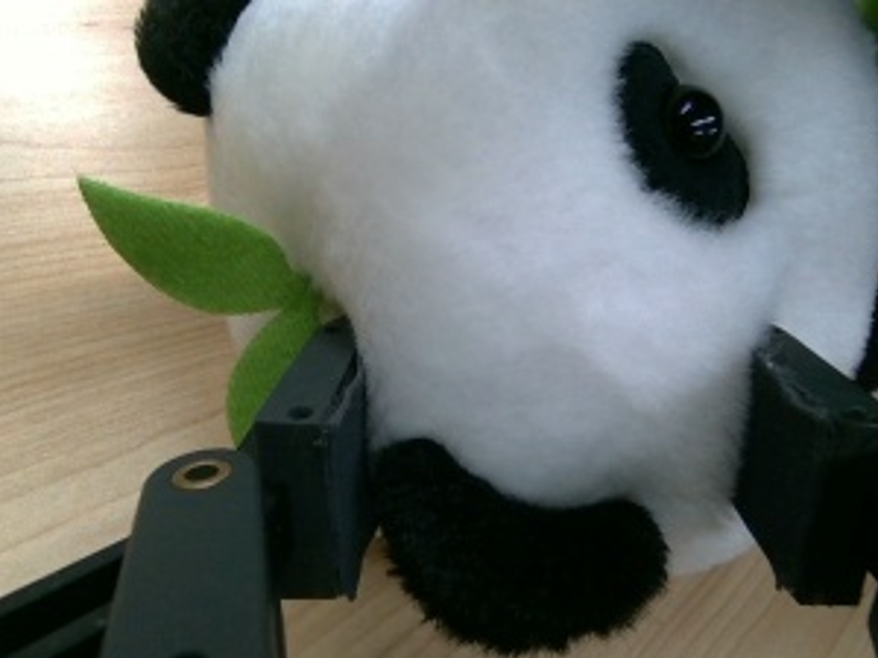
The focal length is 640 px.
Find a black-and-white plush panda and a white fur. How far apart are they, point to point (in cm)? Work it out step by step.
Black-and-white plush panda: pixel (580, 185), depth ≈ 8.6 cm
White fur: pixel (563, 314), depth ≈ 8.8 cm
Gap across the image ≈ 1.8 cm
Depth gap = 8.8 − 8.6 = 0.2 cm
Distance = √(gap across the image² + depth gap²) = √(1.8² + 0.2²) = 1.8 cm
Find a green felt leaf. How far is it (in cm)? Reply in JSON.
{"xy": [197, 252], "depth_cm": 9.5}
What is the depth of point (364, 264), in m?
0.095
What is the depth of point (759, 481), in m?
0.083
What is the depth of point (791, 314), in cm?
10.1
